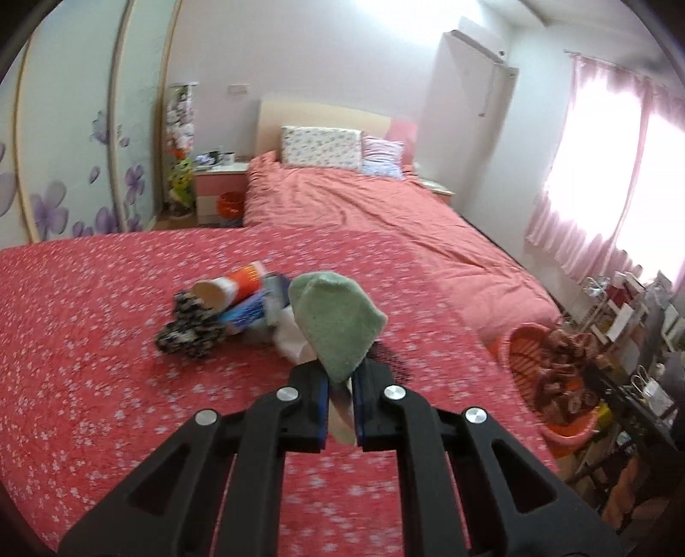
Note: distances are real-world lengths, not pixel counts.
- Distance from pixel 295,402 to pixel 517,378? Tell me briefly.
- 24.3 in or so.
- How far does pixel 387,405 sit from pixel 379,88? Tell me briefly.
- Somewhere around 100.5 in.
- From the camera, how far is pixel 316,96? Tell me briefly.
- Pixel 316,96 sits about 71.3 in away.
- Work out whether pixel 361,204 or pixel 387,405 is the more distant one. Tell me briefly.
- Pixel 361,204 is more distant.
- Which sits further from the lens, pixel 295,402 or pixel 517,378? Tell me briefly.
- Pixel 517,378, it's more distant.
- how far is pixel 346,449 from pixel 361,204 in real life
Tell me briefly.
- About 55.5 in.
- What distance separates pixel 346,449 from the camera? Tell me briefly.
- I'd say 8.2 in.
